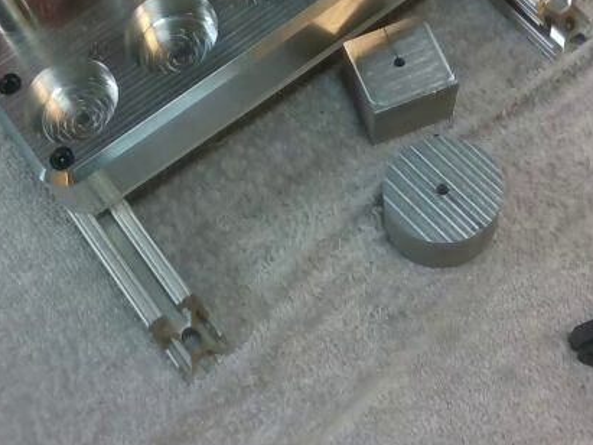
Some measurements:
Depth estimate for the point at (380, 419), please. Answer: approximately 14.3in
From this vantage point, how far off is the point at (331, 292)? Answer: approximately 15.3in
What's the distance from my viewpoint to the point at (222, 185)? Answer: approximately 16.3in
